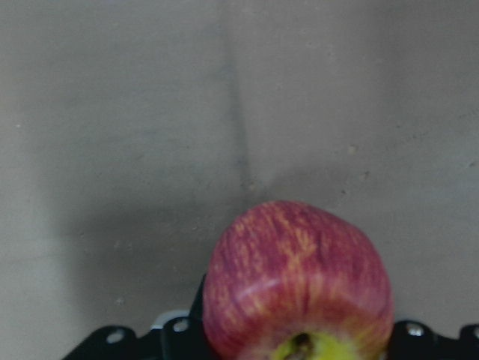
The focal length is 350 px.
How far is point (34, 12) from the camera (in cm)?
14.8
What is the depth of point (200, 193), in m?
0.162
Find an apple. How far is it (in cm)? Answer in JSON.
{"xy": [296, 289], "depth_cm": 9.7}
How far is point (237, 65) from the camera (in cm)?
15.1
